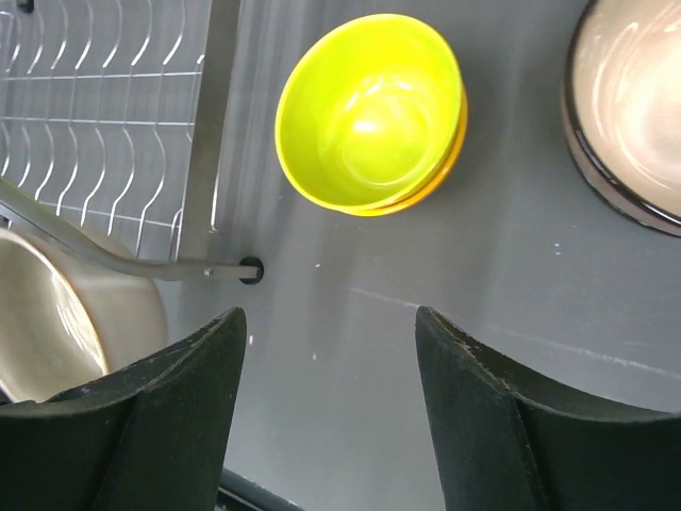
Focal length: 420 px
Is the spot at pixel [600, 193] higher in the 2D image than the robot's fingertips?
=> yes
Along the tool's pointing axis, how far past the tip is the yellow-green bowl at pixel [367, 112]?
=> approximately 178 millimeters
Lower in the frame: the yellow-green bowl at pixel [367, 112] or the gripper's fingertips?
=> the gripper's fingertips
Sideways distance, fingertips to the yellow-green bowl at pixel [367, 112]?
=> right 23 millimeters
